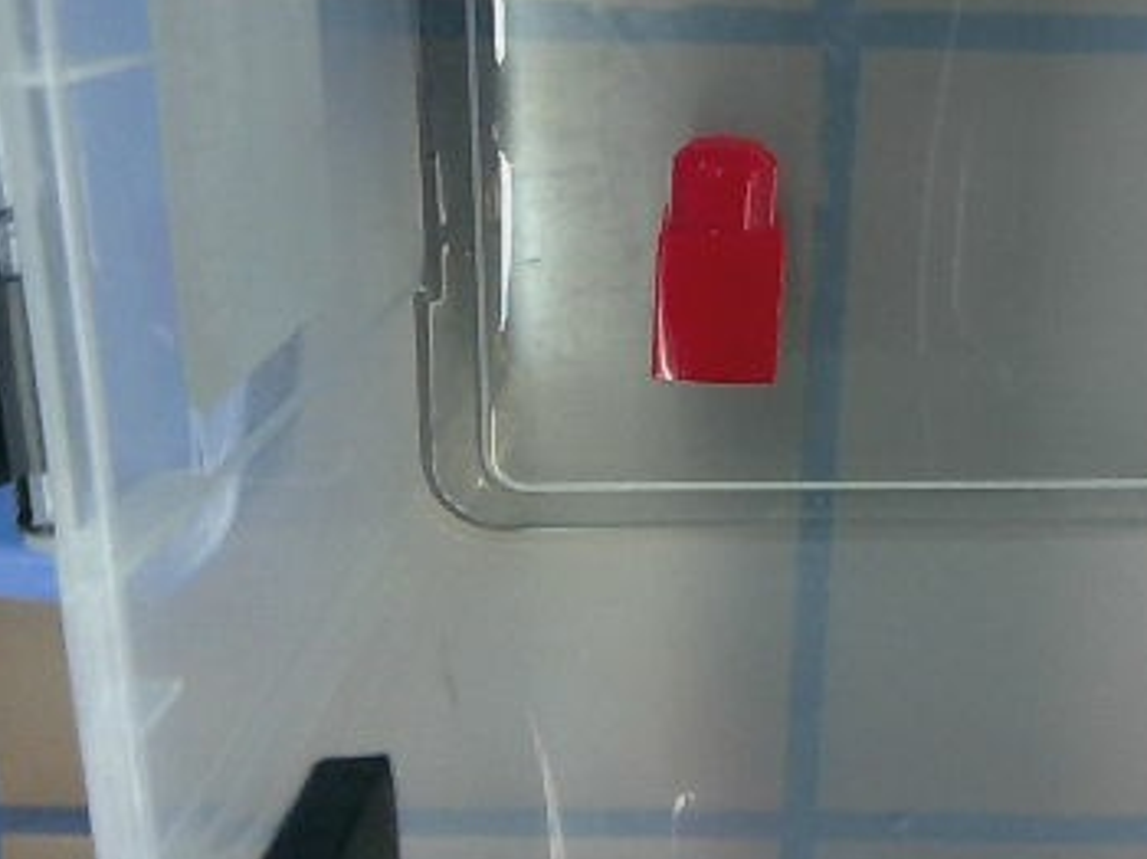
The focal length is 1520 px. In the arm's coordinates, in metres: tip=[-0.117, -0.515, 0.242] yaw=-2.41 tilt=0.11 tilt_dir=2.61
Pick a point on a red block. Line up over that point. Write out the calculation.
Red block: at (719, 237)
Where the gripper would land: (760, 288)
Gap right in the image ≈ -0.010 m
Gap up in the image ≈ 0.012 m
Image right, in the arm's axes = (cos(yaw), sin(yaw)) = (cos(-2.41), sin(-2.41)) = (-0.744, -0.668)
Image up, in the arm's axes = (-sin(yaw), cos(yaw)) = (0.668, -0.744)
Move = gap right × image right + gap up × image up = -0.010 × (-0.744, -0.668) + 0.012 × (0.668, -0.744) = (0.015, -0.002) m
Goal = tip + move = (-0.117, -0.515) + (0.015, -0.002) = (-0.102, -0.517) m
Length of the move = √(0.015² + (-0.002)²) = 0.015 m
Lined up to begin with (within 0.02 m)? 0.015 < 0.02, so yes
